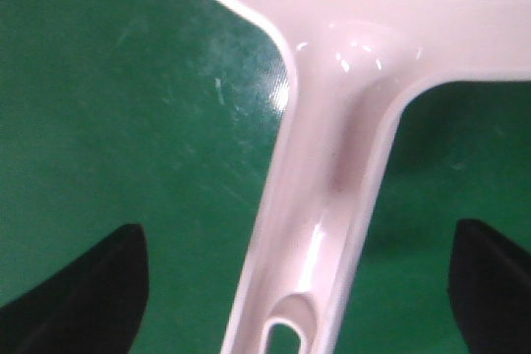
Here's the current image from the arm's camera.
> Which direction and how far sideways to align the fingertips with the handle? Reply in plain English.
With respect to the gripper tips, the lateral displacement of the handle is 0.4 inches right.
> What is the vertical displacement of the handle from the gripper axis in the gripper's own frame? Reply in plain English.
In tool coordinates, the vertical delta from the gripper's pointing axis to the handle is 1.0 inches up.
> From the fingertips, how far forward (along the gripper axis) is the handle? Reply in plain English.
Along the tool axis, the handle sits beyond the tool tip by 0.6 inches.
